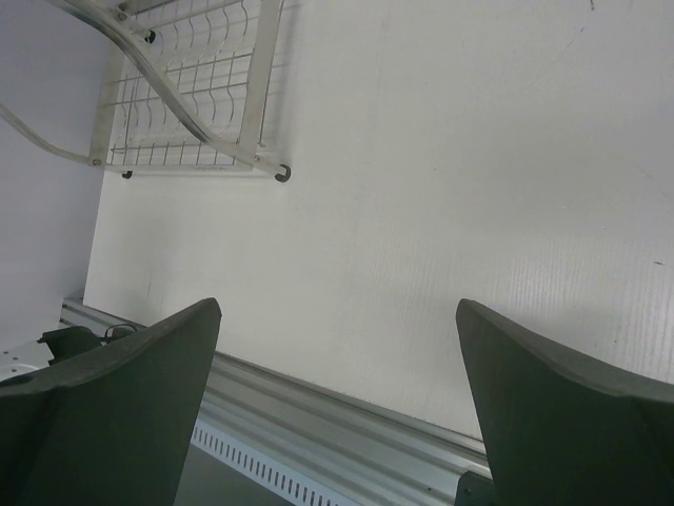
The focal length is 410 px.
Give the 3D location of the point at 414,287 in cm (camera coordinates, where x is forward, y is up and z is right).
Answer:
(43.2, -3.0, 8.0)

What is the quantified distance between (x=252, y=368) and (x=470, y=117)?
0.400m

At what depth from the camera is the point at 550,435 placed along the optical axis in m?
0.083

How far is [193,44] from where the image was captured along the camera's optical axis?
0.688 meters

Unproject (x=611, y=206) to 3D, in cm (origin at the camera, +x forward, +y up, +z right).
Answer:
(34.4, 4.4, 23.1)

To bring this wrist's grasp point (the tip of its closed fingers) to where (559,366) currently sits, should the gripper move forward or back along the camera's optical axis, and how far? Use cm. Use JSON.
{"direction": "back", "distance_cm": 6.5}

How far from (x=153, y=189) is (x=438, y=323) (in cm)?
54.7

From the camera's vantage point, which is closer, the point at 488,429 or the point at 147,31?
the point at 488,429

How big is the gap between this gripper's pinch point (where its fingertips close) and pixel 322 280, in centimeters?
34.8

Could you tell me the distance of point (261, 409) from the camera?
0.524m

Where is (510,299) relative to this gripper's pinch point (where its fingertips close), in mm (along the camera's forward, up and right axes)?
(231, -21, 161)

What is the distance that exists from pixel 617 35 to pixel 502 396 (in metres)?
0.394

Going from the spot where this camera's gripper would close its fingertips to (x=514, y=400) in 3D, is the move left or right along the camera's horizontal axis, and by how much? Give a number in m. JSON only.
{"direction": "right", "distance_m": 0.045}

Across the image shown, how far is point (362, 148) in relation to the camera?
486 millimetres

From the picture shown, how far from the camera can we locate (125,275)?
727mm

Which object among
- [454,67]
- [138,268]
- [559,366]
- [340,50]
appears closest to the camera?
[559,366]

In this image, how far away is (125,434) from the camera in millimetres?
87

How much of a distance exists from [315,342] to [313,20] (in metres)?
0.424

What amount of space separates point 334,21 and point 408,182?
0.253 m

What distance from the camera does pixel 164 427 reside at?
106 millimetres

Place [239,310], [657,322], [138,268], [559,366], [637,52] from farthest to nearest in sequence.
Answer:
[138,268] → [239,310] → [637,52] → [657,322] → [559,366]

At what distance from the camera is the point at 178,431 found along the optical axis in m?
0.114

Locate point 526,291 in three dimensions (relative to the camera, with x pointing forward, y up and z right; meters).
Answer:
(0.374, -0.030, 0.171)

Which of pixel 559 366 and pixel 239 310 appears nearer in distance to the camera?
pixel 559 366

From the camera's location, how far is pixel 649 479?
60mm

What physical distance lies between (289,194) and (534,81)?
12.04 inches

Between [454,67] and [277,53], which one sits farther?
[277,53]
